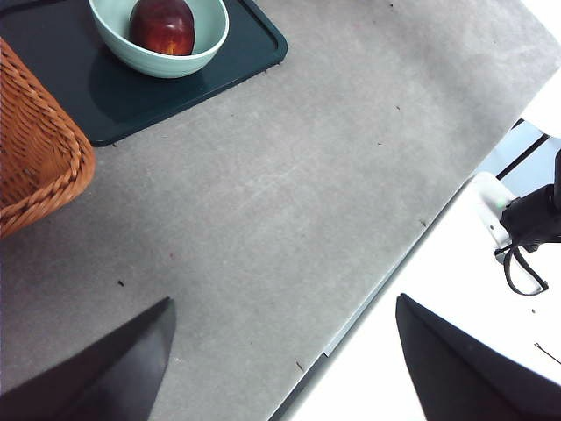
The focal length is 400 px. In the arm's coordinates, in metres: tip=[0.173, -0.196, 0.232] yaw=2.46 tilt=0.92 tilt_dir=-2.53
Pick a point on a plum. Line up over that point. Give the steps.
Plum: at (162, 25)
Going straight down, the gripper lands at: (192, 383)
Offset right in the image ~ -0.067 m
Offset up in the image ~ 0.281 m
Image right, in the arm's axes = (cos(yaw), sin(yaw)) = (cos(2.46), sin(2.46)) = (-0.777, 0.630)
Image up, in the arm's axes = (-sin(yaw), cos(yaw)) = (-0.630, -0.777)
Move = offset right * image right + offset up * image up = -0.067 * (-0.777, 0.630) + 0.281 * (-0.630, -0.777) = (-0.125, -0.261) m
Goal = tip + move = (0.173, -0.196) + (-0.125, -0.261) = (0.048, -0.457) m
Length of the move = sqrt((-0.125)**2 + (-0.261)**2) = 0.289 m
Already lined up (within 0.02 m)? 0.289 >= 0.02, so no
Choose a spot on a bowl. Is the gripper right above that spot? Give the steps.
Bowl: at (206, 45)
Going straight down, the gripper lands at: (192, 383)
Offset right in the image ~ -0.026 m, ignoring height (the point only appears right of the landing spot because of the viewpoint)
Offset up in the image ~ 0.302 m
Image right, in the arm's axes = (cos(yaw), sin(yaw)) = (cos(2.46), sin(2.46)) = (-0.777, 0.630)
Image up, in the arm's axes = (-sin(yaw), cos(yaw)) = (-0.630, -0.777)
Move = offset right * image right + offset up * image up = -0.026 * (-0.777, 0.630) + 0.302 * (-0.630, -0.777) = (-0.170, -0.251) m
Goal = tip + move = (0.173, -0.196) + (-0.170, -0.251) = (0.003, -0.447) m
Length of the move = sqrt((-0.170)**2 + (-0.251)**2) = 0.303 m
Lined up (within 0.02 m)? 0.303 >= 0.02, so no
